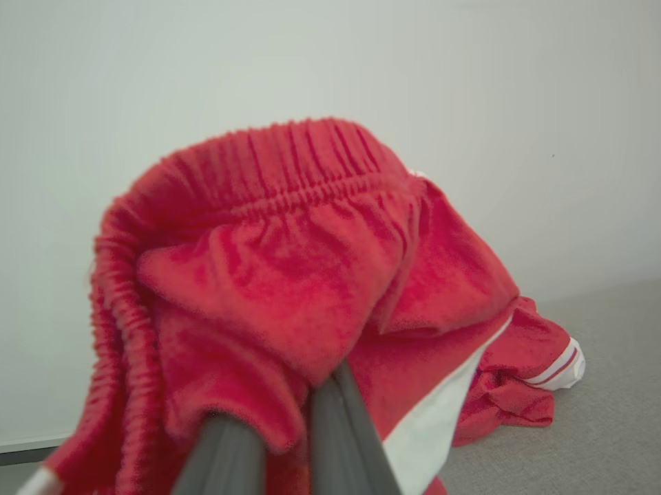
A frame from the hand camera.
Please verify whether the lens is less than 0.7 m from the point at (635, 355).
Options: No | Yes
Yes
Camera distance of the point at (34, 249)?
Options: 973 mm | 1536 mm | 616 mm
616 mm
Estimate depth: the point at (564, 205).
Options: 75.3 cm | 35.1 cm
75.3 cm
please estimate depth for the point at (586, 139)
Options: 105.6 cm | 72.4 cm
72.4 cm
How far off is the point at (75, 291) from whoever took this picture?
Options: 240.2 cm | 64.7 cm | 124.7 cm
64.7 cm
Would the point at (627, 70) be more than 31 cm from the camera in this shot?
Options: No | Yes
Yes
